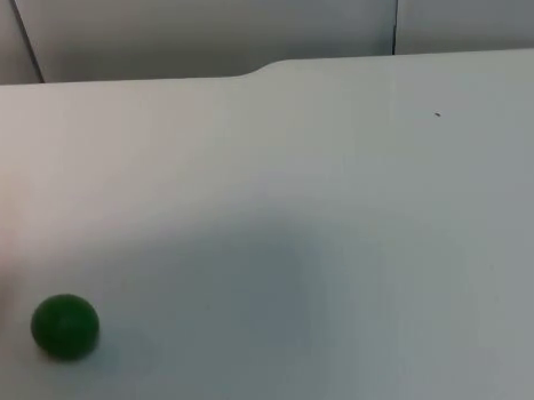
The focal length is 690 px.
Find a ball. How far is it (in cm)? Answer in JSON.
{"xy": [64, 325], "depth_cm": 47.4}
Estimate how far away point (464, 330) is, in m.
0.500
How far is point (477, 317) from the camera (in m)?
0.509
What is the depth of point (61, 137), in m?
0.684
